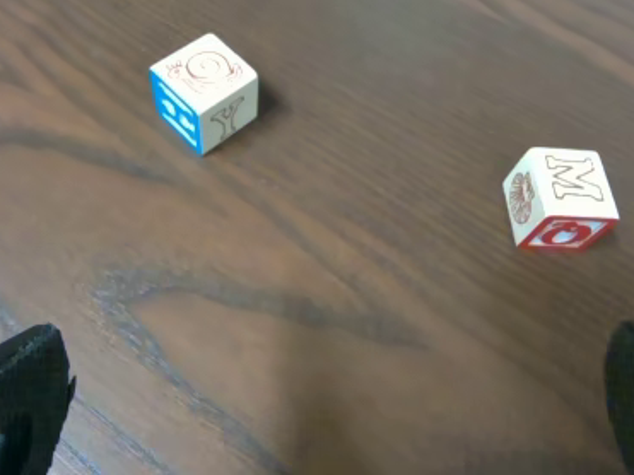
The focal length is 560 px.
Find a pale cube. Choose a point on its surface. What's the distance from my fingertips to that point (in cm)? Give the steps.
Where the fingertips would meet: pixel (327, 368), depth: about 9.5 cm
Pale cube: pixel (202, 79), depth: about 21.0 cm
Ahead = object depth - fingertip depth = 21.0 - 9.5 = 11.5 cm
Right of the fingertips: about -4.7 cm
Down from the fingertips: about -6.7 cm
Distance = sqrt(ahead^2 + right^2 + down^2) = sqrt(11.5^2 + (-4.7)^2 + (-6.7)^2) = 14.1 cm
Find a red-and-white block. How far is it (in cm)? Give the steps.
Location: (563, 211)
Edge pixels: (506, 198), (612, 198)
Span in pixels = 612 - 506 = 106 px
Real span: about 3.9 cm
Depth = focal length * real span / span in pixels = 560 * 3.9 / 106 = 20.6 cm
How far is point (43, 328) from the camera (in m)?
0.09
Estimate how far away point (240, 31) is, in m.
0.27
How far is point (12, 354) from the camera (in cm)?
8.5
